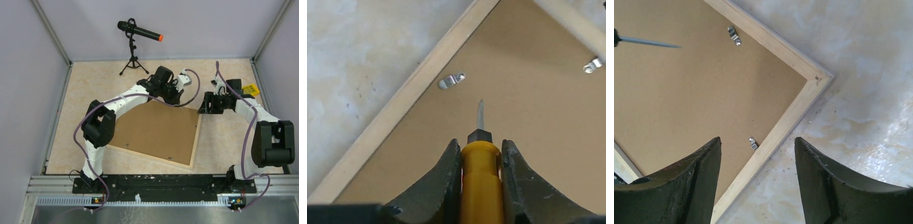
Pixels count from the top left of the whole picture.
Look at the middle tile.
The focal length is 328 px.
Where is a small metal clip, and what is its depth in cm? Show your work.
Location: (451, 80)
Endpoints: (438, 86), (463, 74)
Span in pixels = sqrt((463 - 438)^2 + (86 - 74)^2) = 28 px
Actual span: about 2.3 cm
Distance from the camera = focal length * actual span / span in pixels = 328 * 2.3 / 28 = 26.9 cm
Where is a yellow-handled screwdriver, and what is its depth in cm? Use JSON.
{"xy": [482, 213], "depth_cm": 10.0}
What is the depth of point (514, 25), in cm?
27.3
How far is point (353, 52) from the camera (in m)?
0.265
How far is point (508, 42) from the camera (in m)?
0.272
